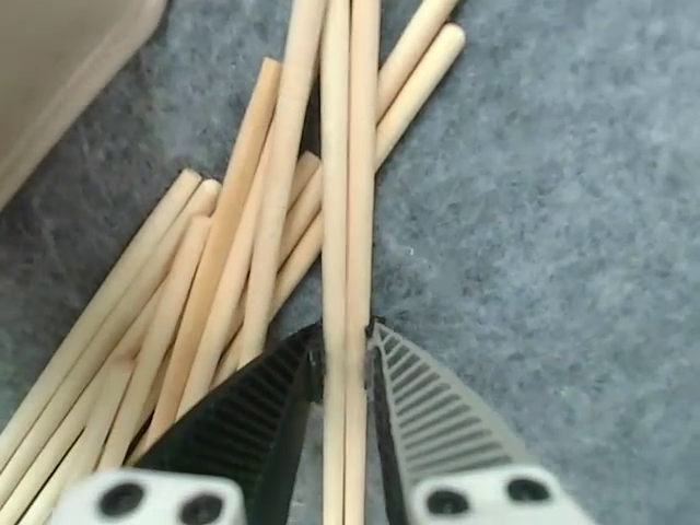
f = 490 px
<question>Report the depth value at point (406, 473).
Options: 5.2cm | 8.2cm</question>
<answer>8.2cm</answer>
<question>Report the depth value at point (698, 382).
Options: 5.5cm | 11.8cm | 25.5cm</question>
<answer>11.8cm</answer>
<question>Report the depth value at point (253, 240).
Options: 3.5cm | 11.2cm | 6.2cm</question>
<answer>11.2cm</answer>
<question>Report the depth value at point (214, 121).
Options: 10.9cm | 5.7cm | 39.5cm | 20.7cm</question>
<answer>10.9cm</answer>
